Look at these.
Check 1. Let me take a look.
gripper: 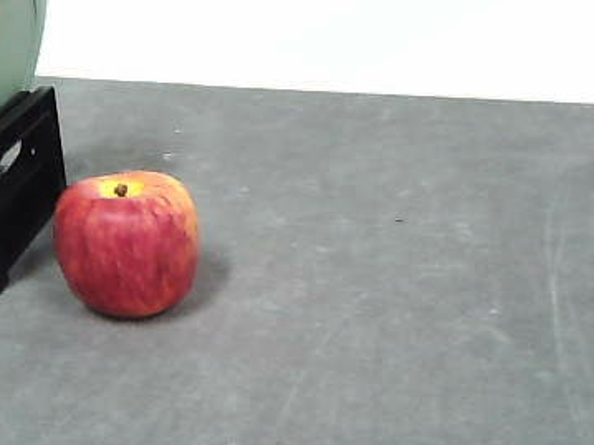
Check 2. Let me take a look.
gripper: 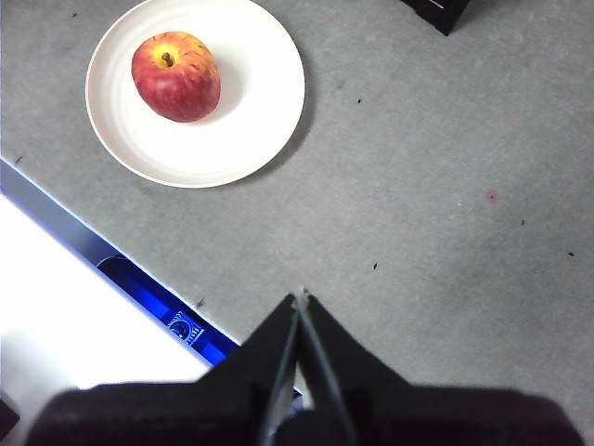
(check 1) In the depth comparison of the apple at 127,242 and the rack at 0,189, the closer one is the apple.
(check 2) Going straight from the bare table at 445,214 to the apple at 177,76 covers 10.6 in.
